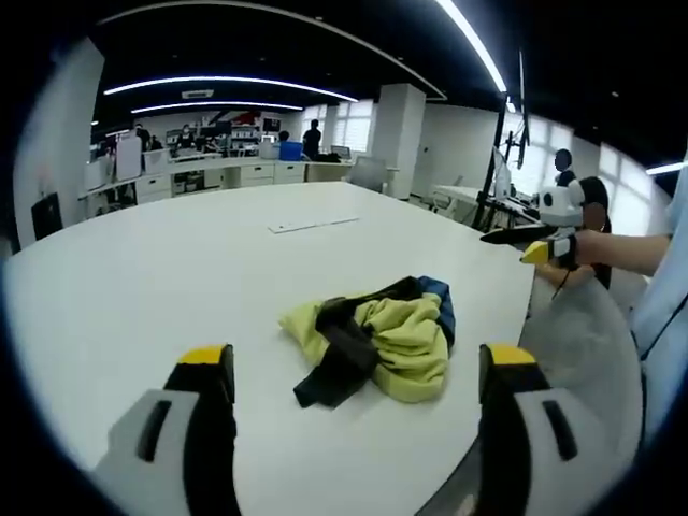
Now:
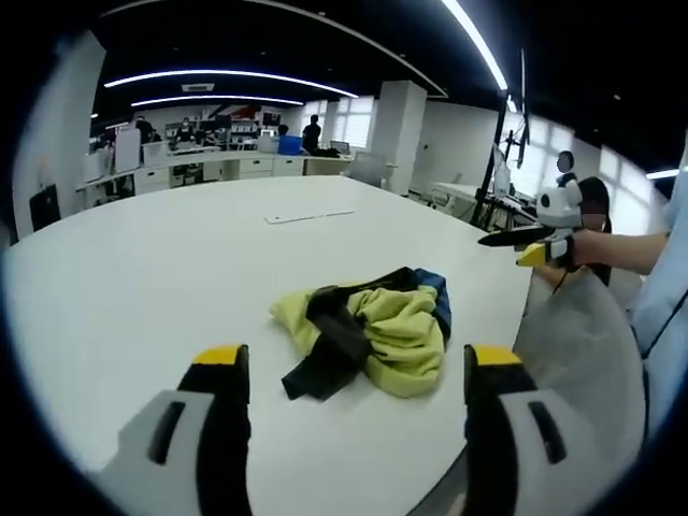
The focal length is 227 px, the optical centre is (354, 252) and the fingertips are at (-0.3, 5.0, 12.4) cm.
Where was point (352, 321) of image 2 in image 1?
[360, 332]
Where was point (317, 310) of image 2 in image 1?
[326, 321]
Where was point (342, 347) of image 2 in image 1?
[350, 357]
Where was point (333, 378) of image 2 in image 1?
[343, 387]
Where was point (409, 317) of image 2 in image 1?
[414, 326]
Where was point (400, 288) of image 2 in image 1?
[405, 297]
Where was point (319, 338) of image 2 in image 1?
[329, 348]
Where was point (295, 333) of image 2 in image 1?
[304, 345]
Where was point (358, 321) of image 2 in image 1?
[366, 332]
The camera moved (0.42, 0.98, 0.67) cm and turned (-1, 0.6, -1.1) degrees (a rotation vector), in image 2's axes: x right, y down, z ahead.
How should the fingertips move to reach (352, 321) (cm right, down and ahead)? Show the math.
Same point in image 1: (360, 332)
Lens distortion: small
Corrected for the turn = (360, 332) rotated by (1, -0.6, 1.1) degrees = (356, 328)
Parallax in y = 328 − 321 = 7 px, too small to triangulate
Depth by eye ≈ 22.4 cm
Right of the camera ≈ -0.2 cm
Down from the camera ≈ 7.1 cm
Offset = (right, down, depth) − fingertips = (-0.2, 7.1, 22.4) − (-0.3, 5.0, 12.4) = (0.1, 2.1, 10.0) cm
Between the fingers? no
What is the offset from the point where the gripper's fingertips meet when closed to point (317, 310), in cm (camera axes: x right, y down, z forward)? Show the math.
Same point in image 1: (326, 321)
Lens distortion: small
Corrected for the turn = (326, 321) rotated by (1, -0.6, 1.1) degrees = (322, 316)
Parallax in y = 316 − 310 = 6 px, too small to triangulate
Depth by eye ≈ 23.5 cm
Right of the camera ≈ -3.9 cm
Down from the camera ≈ 6.2 cm
Offset = (right, down, depth) − fingertips = (-3.9, 6.2, 23.5) − (-0.3, 5.0, 12.4) = (-3.6, 1.2, 11.1) cm
Between the fingers? no
